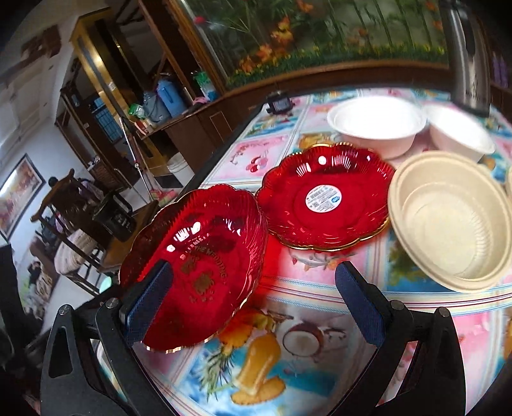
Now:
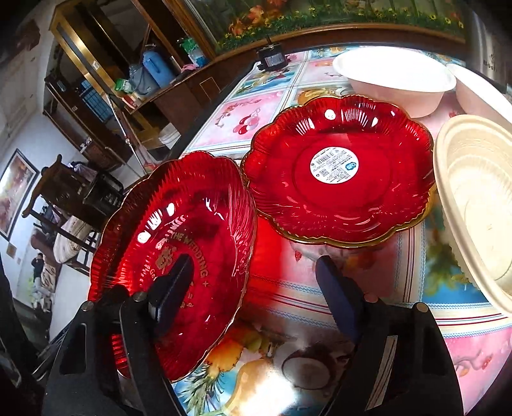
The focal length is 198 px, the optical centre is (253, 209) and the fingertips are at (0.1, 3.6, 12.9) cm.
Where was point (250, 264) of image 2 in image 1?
[261, 267]
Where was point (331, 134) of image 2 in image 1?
[322, 175]
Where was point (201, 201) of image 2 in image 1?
[221, 223]
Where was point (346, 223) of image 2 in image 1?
[329, 237]
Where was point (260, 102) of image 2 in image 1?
[268, 145]
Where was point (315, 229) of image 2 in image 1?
[308, 242]
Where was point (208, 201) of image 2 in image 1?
[230, 222]
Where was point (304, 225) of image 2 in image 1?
[300, 240]
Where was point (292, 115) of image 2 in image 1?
[294, 160]
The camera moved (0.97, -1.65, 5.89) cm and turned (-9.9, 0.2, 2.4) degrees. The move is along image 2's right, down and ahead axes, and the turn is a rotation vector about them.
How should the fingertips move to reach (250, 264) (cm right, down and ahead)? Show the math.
Same point in image 1: (261, 267)
Lens distortion: small
Without the rotation = (261, 267) rotated by (9.9, -0.2, -2.4) degrees = (262, 231)
Shift in y = 231 - 264 = -33 px
Pixels from centre = 231 - 209 = 22 px
Depth = (focal length · move down - pixels from centre · move ahead) / shift = (198 · (-1.65) - 22 · 5.89) / (-33) = (-326.7 - 129.58) / (-33) = -456.28 / (-33) = 13.8 cm
Right of the camera = (x - centre x) · depth / focal length = (250 - 253) · 13.8 / 198 = -0.2 cm
Down from the camera = (y - centre y) · depth / focal length = (264 - 209) · 13.8 / 198 = 3.8 cm
Offset = (right, down, depth) - fingertips = (-0.2, 3.8, 13.8) - (0.1, 3.6, 12.9) = (-0.3, 0.2, 0.9) cm
Would closing now pinch that exact spot? maybe
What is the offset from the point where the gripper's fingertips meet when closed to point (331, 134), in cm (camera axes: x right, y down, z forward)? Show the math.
Same point in image 1: (322, 175)
Lens distortion: too large to triangulate
Depth by eye ≈ 17.0 cm
Right of the camera ≈ 7.4 cm
Down from the camera ≈ -7.1 cm
Offset = (right, down, depth) - fingertips = (7.4, -7.1, 17.0) - (0.1, 3.6, 12.9) = (7.3, -10.7, 4.1) cm
Would closing now pinch that exact spot? no
